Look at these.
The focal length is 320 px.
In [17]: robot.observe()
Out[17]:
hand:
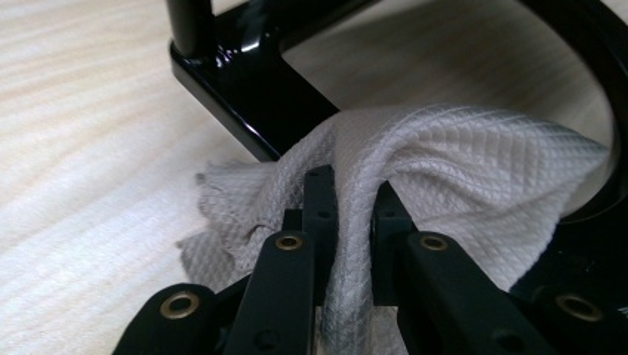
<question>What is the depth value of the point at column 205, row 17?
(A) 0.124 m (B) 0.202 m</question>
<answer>A</answer>
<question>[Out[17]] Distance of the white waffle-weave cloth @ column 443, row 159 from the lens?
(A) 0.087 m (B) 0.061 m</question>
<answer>A</answer>
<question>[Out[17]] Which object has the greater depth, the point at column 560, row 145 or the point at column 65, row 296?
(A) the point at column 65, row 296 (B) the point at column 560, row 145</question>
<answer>A</answer>
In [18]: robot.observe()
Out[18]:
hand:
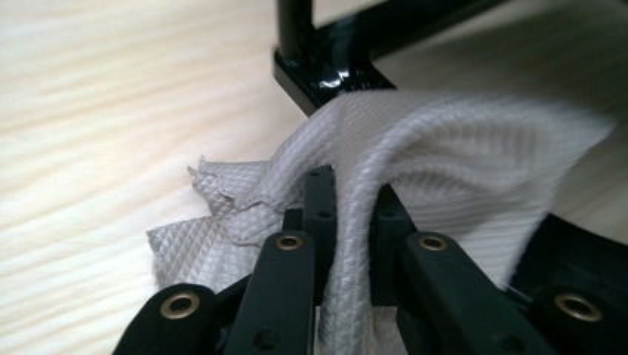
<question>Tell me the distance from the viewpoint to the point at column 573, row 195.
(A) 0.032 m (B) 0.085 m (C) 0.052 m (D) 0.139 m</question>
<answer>D</answer>
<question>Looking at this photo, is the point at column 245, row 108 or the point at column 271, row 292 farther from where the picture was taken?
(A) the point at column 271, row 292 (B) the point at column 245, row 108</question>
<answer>B</answer>
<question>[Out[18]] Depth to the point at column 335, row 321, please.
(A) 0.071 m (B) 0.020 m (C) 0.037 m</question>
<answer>A</answer>
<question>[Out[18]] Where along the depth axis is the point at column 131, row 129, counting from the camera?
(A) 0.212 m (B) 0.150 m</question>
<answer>B</answer>
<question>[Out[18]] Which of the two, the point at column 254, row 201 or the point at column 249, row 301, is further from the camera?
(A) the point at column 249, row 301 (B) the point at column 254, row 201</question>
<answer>B</answer>
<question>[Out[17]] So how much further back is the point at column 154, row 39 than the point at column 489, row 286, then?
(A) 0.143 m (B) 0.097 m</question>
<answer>B</answer>
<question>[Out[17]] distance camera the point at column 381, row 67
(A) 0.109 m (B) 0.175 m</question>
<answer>B</answer>
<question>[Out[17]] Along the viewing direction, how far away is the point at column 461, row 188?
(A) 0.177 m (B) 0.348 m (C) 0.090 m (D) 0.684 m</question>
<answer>C</answer>
